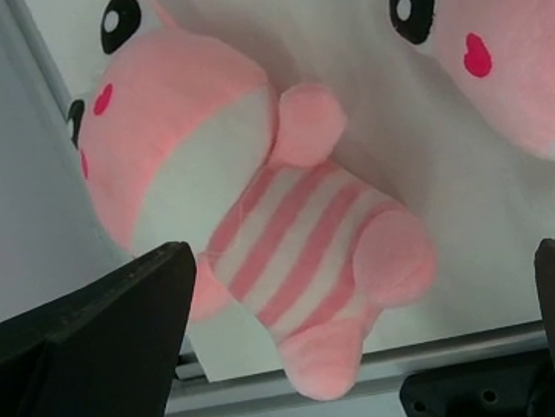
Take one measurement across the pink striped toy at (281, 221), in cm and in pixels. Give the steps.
Real size ≈ 15.4 cm
Edge pixels: (102, 81), (390, 307)
Size in pixels = sqrt((390 - 102)^2 + (307 - 81)^2) = 366 px
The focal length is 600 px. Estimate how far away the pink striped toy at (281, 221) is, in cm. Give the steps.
Distance = focal length * real size / size in pixels = 600 * 15.4 / 366 = 25.2 cm
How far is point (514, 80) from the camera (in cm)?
19.3
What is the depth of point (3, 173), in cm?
37.8
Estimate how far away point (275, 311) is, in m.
0.267
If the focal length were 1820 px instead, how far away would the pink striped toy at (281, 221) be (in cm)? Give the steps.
Distance = focal length * real size / size in pixels = 1820 * 15.4 / 366 = 76.6 cm
